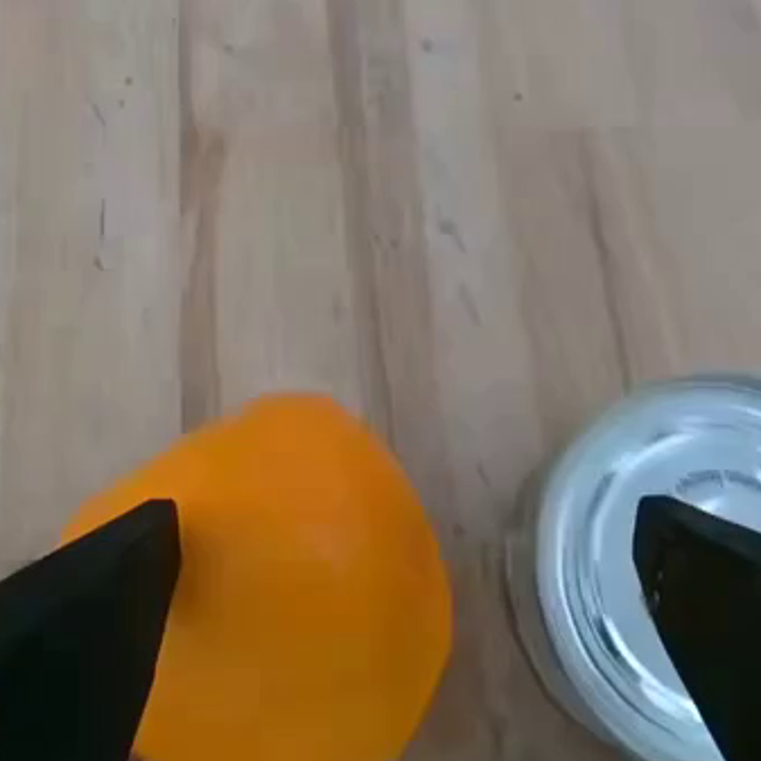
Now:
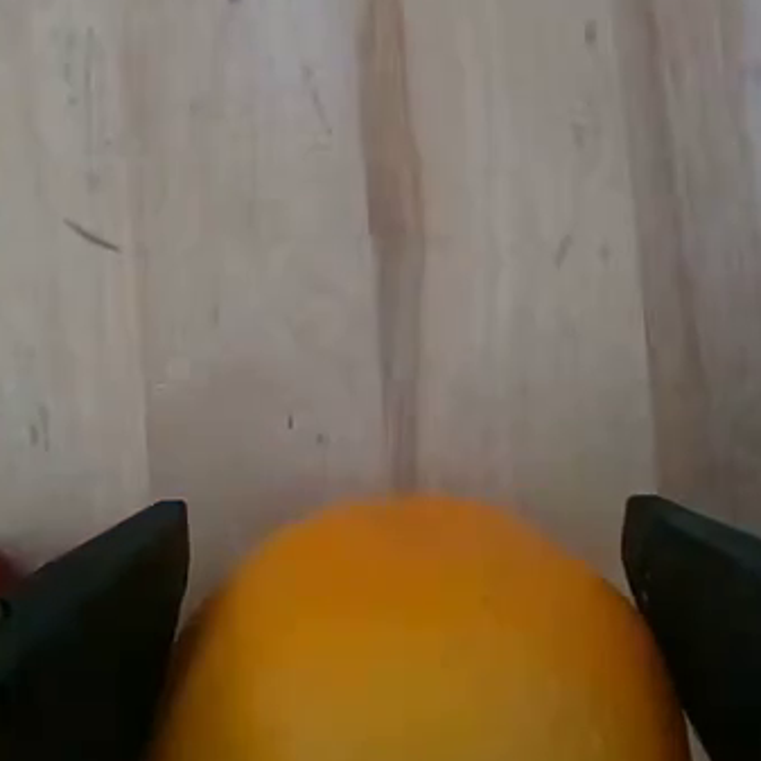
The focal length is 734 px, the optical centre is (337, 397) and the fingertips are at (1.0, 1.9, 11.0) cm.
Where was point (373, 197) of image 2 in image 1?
[186, 410]
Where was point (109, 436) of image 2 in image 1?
out of view
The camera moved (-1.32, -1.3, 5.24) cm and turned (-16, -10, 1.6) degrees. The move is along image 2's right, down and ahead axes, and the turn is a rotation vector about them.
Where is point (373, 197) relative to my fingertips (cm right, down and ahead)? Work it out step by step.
In image 1: (186, 410)
Lens distortion: small
Corrected for the turn = (186, 410) rotated by (16, 10, -1.6) degrees = (312, 204)
Parallax in x = 312 − 373 = -61 px
Pixels from centre = 312 − 337 = -25 px
Depth = (focal length × move right − pixels from centre × move ahead) / parallax = (734 × (-1.32) − (-25) × 5.24) / (-61) = (-968.88 − (-131)) / (-61) = -837.88 / (-61) = 13.7 cm
Right of the camera = (x − centre x) × depth / focal length = (373 − 337) × 13.7 / 734 = 0.7 cm
Down from the camera = (y − centre y) × depth / focal length = (197 − 397) × 13.7 / 734 = -3.7 cm
Offset = (right, down, depth) − fingertips = (0.7, -3.7, 13.7) − (1.0, 1.9, 11.0) = (-0.3, -5.6, 2.7) cm
Between the fingers? no
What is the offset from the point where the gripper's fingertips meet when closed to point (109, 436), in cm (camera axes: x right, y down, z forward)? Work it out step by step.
In image 1: out of view, so can't triangulate
Depth by eye ≈ 14.0 cm
Right of the camera = (x − centre x) × depth / focal length = (109 − 337) × 14.0 / 734 = -4.3 cm
Down from the camera = (y − centre y) × depth / focal length = (436 − 397) × 14.0 / 734 = 0.7 cm
Offset = (right, down, depth) − fingertips = (-4.3, 0.7, 14.0) − (1.0, 1.9, 11.0) = (-5.3, -1.2, 3.0) cm
Between the fingers? no
